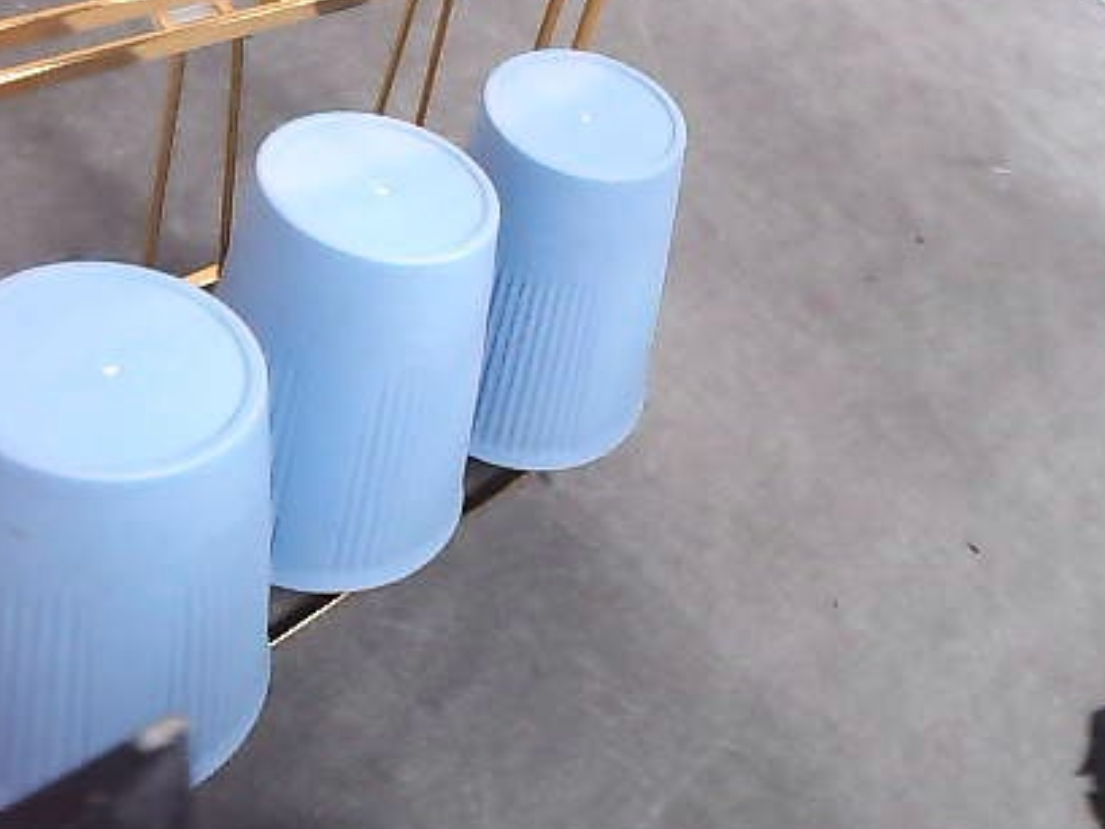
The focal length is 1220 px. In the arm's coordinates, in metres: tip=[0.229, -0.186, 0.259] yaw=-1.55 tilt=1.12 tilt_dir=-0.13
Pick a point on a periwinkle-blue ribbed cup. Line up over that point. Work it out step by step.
Periwinkle-blue ribbed cup: at (90, 517)
Where the gripper would land: below the picture
Error right in the picture ~ -0.077 m
Error up in the picture ~ 0.080 m
Picture right, in the arm's axes = (cos(yaw), sin(yaw)) = (cos(-1.55), sin(-1.55)) = (0.021, -1.000)
Picture up, in the arm's axes = (-sin(yaw), cos(yaw)) = (1.000, 0.021)
Move = error right * picture right + error up * picture up = -0.077 * (0.021, -1.000) + 0.080 * (1.000, 0.021) = (0.078, 0.079) m
Goal = tip + move = (0.229, -0.186) + (0.078, 0.079) = (0.307, -0.107) m
Distance to move = sqrt(0.078**2 + 0.079**2) = 0.111 m
Lined up already (within 0.02 m)? 0.111 >= 0.02, so no
